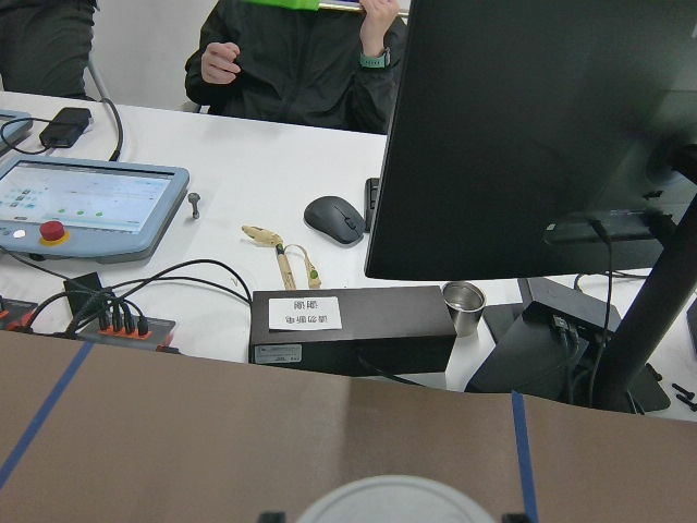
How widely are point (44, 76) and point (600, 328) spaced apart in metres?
1.294

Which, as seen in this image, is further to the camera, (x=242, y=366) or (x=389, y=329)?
(x=389, y=329)

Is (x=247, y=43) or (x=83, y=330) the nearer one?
(x=83, y=330)

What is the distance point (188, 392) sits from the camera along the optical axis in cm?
44.0

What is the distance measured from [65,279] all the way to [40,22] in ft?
2.977

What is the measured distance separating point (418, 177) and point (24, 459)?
38.5 centimetres

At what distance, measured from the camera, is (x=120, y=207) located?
2.468 ft

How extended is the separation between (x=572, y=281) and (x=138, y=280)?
607 millimetres

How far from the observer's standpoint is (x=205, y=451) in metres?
0.401

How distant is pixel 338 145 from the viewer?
100.6 centimetres

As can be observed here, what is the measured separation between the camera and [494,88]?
381 millimetres

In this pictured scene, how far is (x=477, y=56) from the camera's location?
362mm

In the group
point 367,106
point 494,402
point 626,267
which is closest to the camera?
point 494,402

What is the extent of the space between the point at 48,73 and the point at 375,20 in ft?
2.598

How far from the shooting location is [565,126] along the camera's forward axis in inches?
16.24

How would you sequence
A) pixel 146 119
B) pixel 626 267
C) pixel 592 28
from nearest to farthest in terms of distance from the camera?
pixel 592 28 < pixel 626 267 < pixel 146 119

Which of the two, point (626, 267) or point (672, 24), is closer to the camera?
point (672, 24)

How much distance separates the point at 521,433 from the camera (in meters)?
0.431

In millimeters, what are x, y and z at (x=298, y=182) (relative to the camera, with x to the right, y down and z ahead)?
(-90, -137, 893)

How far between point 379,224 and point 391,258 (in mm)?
47

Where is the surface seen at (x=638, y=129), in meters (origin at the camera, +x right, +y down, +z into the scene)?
(0.243, -0.110, 0.424)

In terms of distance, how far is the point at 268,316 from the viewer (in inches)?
22.11

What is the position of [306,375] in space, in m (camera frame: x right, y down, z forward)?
(-0.040, 0.106, 0.462)
